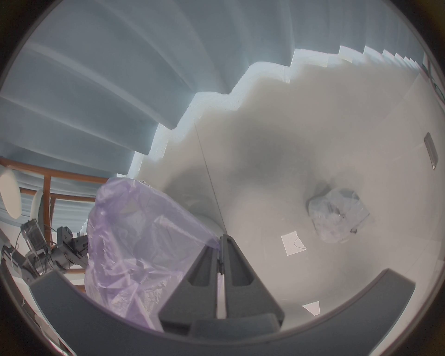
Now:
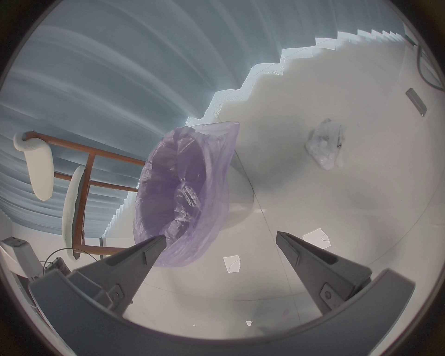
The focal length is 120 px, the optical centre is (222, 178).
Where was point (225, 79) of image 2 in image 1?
[210, 79]
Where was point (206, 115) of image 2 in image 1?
[181, 125]
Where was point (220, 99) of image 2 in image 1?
[202, 103]
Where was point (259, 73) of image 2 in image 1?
[259, 75]
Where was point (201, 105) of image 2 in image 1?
[174, 112]
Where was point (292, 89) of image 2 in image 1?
[302, 109]
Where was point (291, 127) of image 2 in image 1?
[294, 171]
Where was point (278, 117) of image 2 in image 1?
[278, 150]
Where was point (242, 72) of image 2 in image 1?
[235, 71]
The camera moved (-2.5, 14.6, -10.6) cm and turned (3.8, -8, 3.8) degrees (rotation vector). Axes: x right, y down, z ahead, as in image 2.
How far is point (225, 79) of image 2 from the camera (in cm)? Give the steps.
Match in image 1: (210, 79)
Lens distortion: too large to triangulate
Depth: about 40.0 cm
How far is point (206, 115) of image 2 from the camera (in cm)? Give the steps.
Match in image 1: (181, 125)
Lens distortion: too large to triangulate
Depth: about 54.9 cm
